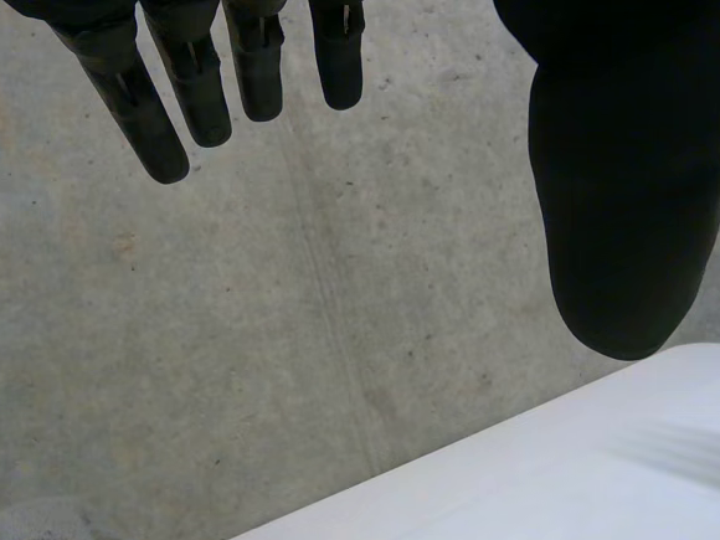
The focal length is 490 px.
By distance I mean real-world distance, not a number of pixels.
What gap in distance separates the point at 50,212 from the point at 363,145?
0.44 m

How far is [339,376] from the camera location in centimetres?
70.3

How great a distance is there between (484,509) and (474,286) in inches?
14.01

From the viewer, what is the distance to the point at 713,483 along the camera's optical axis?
18.47 inches

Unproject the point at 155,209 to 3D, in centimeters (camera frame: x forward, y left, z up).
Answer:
(64.0, 27.1, 8.1)

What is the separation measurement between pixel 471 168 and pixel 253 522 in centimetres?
62.6

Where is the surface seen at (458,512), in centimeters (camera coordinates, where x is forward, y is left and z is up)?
(54.2, -11.0, -27.1)

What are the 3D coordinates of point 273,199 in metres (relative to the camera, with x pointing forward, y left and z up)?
(0.695, 0.123, 0.101)

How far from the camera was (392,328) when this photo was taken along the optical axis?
73.8 cm

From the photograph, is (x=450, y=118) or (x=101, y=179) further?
(x=450, y=118)

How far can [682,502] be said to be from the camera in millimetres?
452

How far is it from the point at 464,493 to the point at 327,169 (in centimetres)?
47.6

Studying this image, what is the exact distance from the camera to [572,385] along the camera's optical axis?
2.759ft

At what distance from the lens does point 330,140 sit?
2.407ft

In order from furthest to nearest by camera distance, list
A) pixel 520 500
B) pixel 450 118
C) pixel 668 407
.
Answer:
pixel 450 118
pixel 668 407
pixel 520 500

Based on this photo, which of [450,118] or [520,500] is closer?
[520,500]

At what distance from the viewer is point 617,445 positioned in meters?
0.60

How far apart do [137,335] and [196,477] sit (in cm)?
20.0

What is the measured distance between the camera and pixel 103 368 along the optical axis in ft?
1.97

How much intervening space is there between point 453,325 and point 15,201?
62.5 centimetres

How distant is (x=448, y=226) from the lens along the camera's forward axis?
0.79m

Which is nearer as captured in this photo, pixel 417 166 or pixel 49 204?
pixel 49 204

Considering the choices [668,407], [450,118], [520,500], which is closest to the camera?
[520,500]
